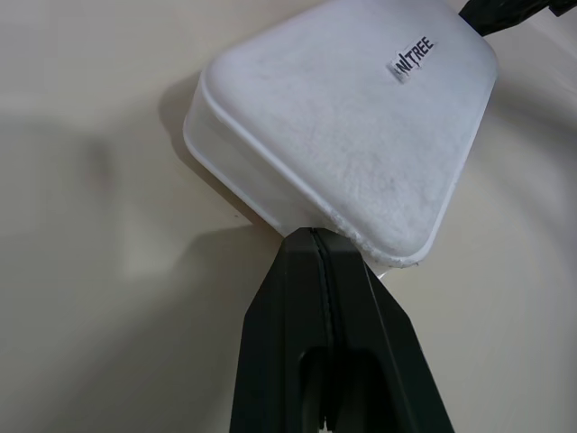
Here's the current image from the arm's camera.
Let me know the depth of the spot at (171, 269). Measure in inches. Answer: I'd estimate 4.0 in.
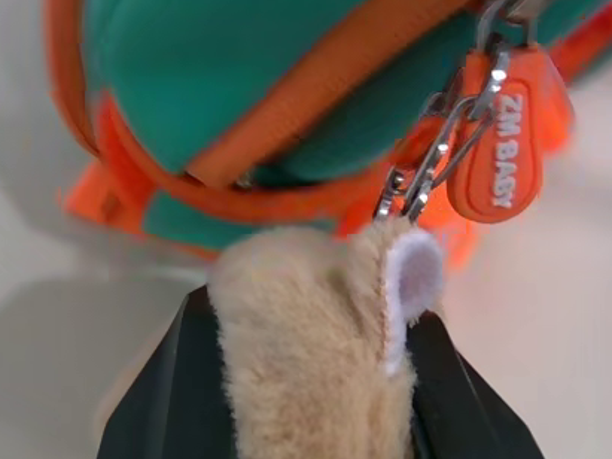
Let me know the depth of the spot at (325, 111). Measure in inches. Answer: I'd estimate 3.8 in.
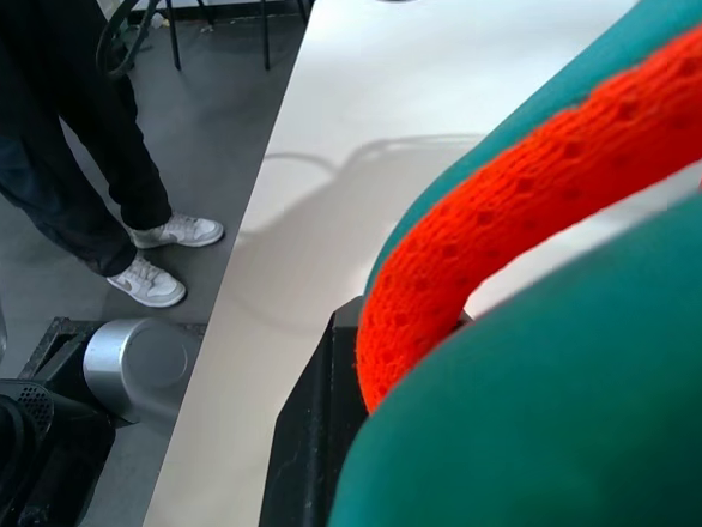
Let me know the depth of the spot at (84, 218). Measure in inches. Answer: I'd estimate 39.8 in.
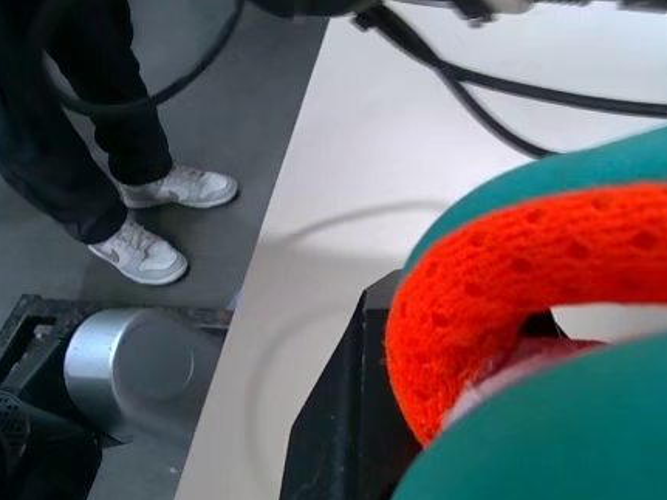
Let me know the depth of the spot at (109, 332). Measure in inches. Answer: I'd estimate 14.3 in.
